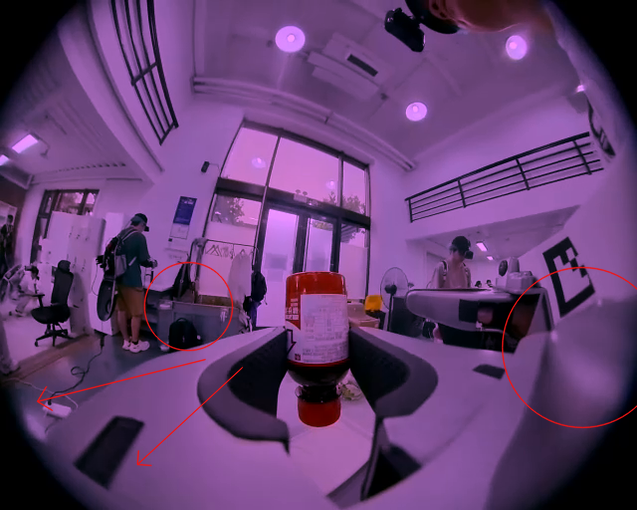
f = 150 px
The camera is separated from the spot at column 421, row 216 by 3.58 meters.
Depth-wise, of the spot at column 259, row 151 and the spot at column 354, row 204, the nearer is the spot at column 259, row 151.
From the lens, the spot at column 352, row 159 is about 3.84 meters away.
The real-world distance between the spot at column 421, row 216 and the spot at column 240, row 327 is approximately 4.73 meters.
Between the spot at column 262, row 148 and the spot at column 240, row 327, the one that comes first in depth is the spot at column 240, row 327.
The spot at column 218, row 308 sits 1.61 meters from the camera.
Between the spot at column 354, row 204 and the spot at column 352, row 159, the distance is 1.47 meters.
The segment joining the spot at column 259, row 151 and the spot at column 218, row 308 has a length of 3.04 meters.
